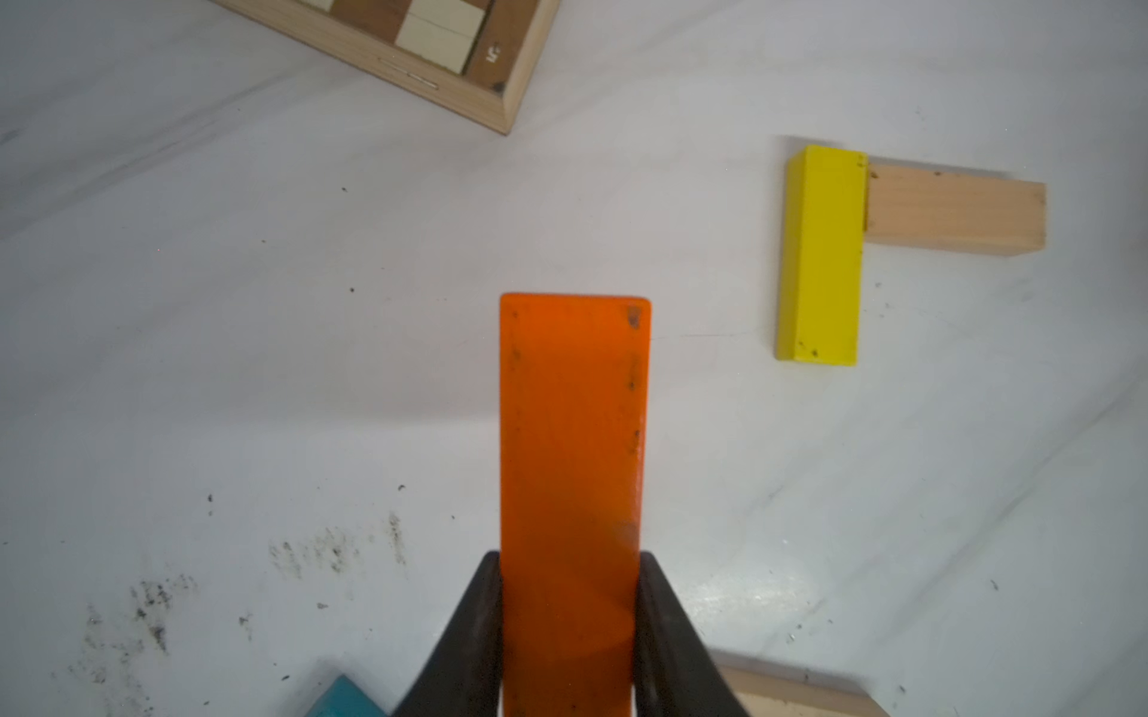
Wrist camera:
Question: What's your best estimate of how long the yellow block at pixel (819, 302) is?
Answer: 8.7 centimetres.

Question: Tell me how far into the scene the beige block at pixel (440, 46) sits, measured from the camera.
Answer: 14.9 centimetres.

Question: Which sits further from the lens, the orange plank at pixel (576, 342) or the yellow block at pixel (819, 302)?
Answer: The yellow block.

